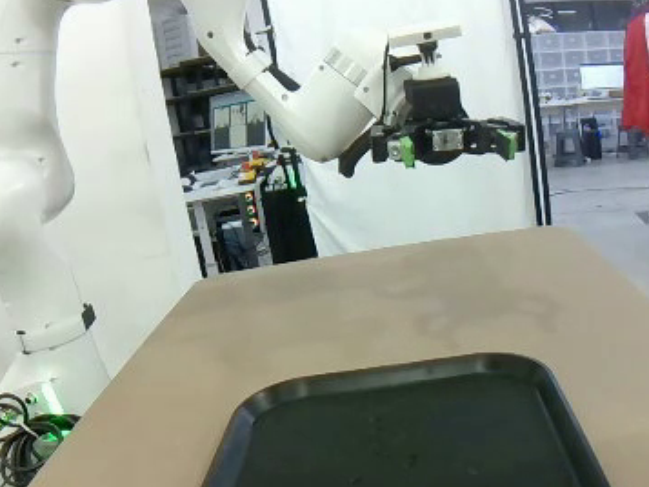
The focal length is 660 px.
| camera depth of the spot at (326, 217) | 234 centimetres. |
| depth reading for the spot at (540, 184) | 241 centimetres. |
| measured depth of the spot at (535, 197) | 240 centimetres. |
| the spot at (599, 342) z-depth | 56 centimetres. |
